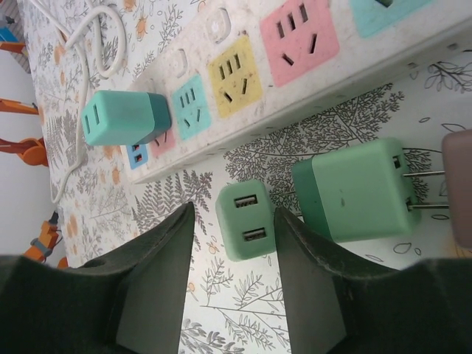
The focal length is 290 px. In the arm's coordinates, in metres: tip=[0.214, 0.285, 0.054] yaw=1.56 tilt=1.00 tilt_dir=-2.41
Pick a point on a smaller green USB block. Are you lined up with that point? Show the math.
Smaller green USB block: at (247, 220)
Where the gripper would land, going straight down: (241, 210)
Error right in the picture ≈ 0.002 m
Error up in the picture ≈ -0.005 m
Picture right, in the arm's axes = (cos(yaw), sin(yaw)) = (cos(1.56), sin(1.56)) = (0.011, 1.000)
Picture up, in the arm's axes = (-sin(yaw), cos(yaw)) = (-1.000, 0.011)
Move = error right × picture right + error up × picture up = 0.002 × (0.011, 1.000) + (-0.005) × (-1.000, 0.011) = (0.005, 0.002) m
Target = tip + move = (0.214, 0.285) + (0.005, 0.002) = (0.219, 0.287) m
Length of the move = √(0.005² + 0.002²) = 0.005 m
Lined up (within 0.02 m)? 0.005 < 0.02, so yes
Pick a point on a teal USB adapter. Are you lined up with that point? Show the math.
Teal USB adapter: at (122, 119)
Where the gripper would land, going straight down: (241, 210)
Error right in the picture ≈ -0.074 m
Error up in the picture ≈ 0.047 m
Picture right, in the arm's axes = (cos(yaw), sin(yaw)) = (cos(1.56), sin(1.56)) = (0.011, 1.000)
Picture up, in the arm's axes = (-sin(yaw), cos(yaw)) = (-1.000, 0.011)
Move = error right × picture right + error up × picture up = -0.074 × (0.011, 1.000) + 0.047 × (-1.000, 0.011) = (-0.048, -0.073) m
Target = tip + move = (0.214, 0.285) + (-0.048, -0.073) = (0.166, 0.212) m
Length of the move = √((-0.048)² + (-0.073)²) = 0.087 m
Lined up (within 0.02 m)? 0.087 ≥ 0.02, so no
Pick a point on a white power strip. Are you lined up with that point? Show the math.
White power strip: at (346, 74)
Where the gripper would land, going straight down: (241, 210)
Error right in the picture ≈ 0.048 m
Error up in the picture ≈ 0.065 m
Picture right, in the arm's axes = (cos(yaw), sin(yaw)) = (cos(1.56), sin(1.56)) = (0.011, 1.000)
Picture up, in the arm's axes = (-sin(yaw), cos(yaw)) = (-1.000, 0.011)
Move = error right × picture right + error up × picture up = 0.048 × (0.011, 1.000) + 0.065 × (-1.000, 0.011) = (-0.064, 0.049) m
Target = tip + move = (0.214, 0.285) + (-0.064, 0.049) = (0.150, 0.334) m
Length of the move = √((-0.064)² + 0.049²) = 0.081 m
Lined up (within 0.02 m)? 0.081 ≥ 0.02, so no
